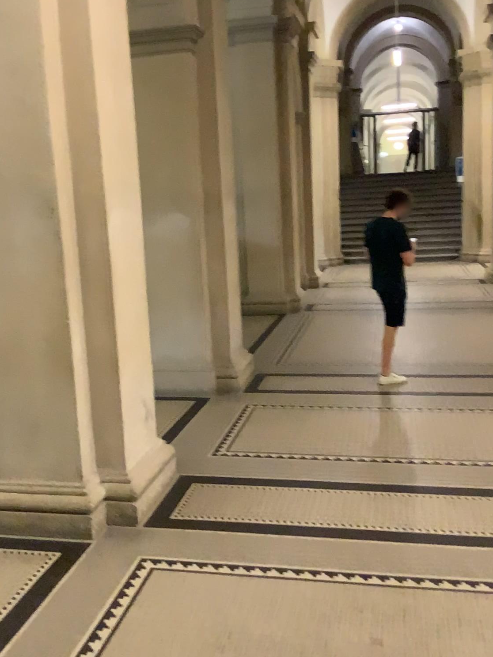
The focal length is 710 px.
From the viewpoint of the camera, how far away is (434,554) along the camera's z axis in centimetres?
352

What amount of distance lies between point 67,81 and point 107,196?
2.03ft

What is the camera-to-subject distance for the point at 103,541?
3815 mm

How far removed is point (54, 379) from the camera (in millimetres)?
3816

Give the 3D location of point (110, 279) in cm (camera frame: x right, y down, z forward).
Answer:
(-74, -27, 384)

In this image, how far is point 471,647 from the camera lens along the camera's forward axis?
2826 mm

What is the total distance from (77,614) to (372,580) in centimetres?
134

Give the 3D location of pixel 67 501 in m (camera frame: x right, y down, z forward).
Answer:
(-0.98, 0.95, 3.90)

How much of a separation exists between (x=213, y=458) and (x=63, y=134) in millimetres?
2405

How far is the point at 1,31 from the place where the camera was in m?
3.51

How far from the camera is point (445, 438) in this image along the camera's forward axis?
16.3ft

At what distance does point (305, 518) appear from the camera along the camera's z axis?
3987 mm

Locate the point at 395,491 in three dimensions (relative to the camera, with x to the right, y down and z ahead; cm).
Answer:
(88, 96, 422)

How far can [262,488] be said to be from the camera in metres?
4.41

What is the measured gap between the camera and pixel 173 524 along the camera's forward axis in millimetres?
3979

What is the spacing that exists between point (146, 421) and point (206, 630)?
1.53 meters
